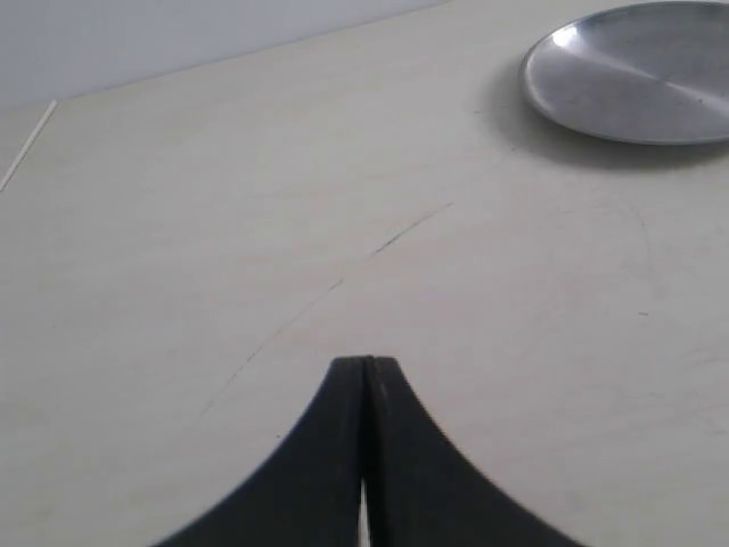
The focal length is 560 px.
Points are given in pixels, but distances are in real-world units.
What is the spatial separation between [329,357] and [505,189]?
166 millimetres

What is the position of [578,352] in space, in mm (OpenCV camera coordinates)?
(107, 52, 280)

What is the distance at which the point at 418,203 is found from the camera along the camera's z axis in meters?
0.389

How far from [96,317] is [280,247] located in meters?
0.132

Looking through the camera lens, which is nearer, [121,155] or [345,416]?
[345,416]

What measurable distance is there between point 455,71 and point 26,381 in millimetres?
411

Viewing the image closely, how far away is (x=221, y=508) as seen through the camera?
65mm

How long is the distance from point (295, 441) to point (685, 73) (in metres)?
0.453

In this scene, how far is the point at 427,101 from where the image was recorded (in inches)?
18.95

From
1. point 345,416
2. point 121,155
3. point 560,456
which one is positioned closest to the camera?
point 345,416

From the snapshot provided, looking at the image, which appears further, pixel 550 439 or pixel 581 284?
pixel 581 284

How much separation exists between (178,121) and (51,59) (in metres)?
0.202

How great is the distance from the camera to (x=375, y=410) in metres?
0.093

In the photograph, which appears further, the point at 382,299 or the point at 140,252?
the point at 140,252

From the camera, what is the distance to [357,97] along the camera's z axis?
1.695 feet

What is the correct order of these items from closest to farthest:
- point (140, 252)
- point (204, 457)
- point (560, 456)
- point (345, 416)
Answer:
point (345, 416)
point (560, 456)
point (204, 457)
point (140, 252)

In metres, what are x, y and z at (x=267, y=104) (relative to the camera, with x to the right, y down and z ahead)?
(-0.093, -0.140, 0.547)

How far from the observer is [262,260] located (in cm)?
38.5

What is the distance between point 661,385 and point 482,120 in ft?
0.820

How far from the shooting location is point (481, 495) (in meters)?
0.069

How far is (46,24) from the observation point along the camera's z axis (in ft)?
2.009

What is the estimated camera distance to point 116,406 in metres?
0.324

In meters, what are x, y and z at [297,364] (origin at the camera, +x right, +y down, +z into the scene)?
(-0.036, 0.065, 0.315)
